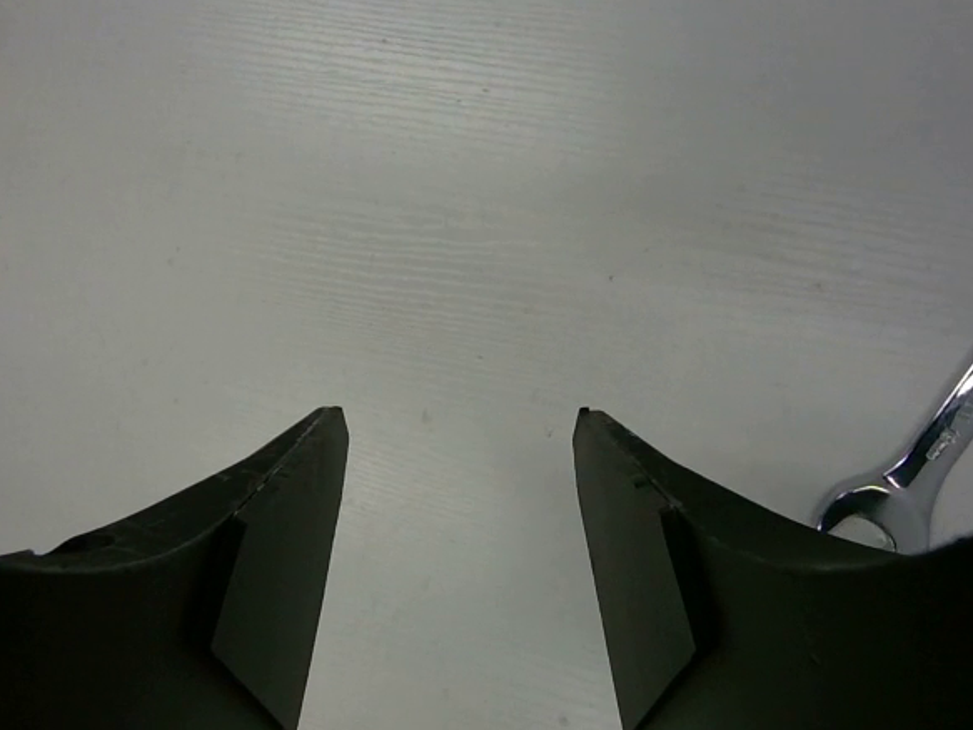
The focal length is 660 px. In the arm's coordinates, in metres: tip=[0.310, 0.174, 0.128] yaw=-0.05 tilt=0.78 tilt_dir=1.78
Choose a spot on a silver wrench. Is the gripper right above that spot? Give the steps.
Silver wrench: at (893, 500)
Where the gripper would land: (538, 350)
Error right in the image ≈ 0.132 m
Error up in the image ≈ -0.052 m
Image right, in the arm's axes = (cos(yaw), sin(yaw)) = (cos(-0.05), sin(-0.05)) = (0.999, -0.050)
Image up, in the arm's axes = (-sin(yaw), cos(yaw)) = (0.050, 0.999)
Move = error right × image right + error up × image up = 0.132 × (0.999, -0.050) + (-0.052) × (0.050, 0.999) = (0.129, -0.059) m
New position = tip + move = (0.310, 0.174) + (0.129, -0.059) = (0.439, 0.115) m
Length of the move = √(0.129² + (-0.059)²) = 0.142 m
Lined up (within 0.02 m)? 0.142 ≥ 0.02, so no
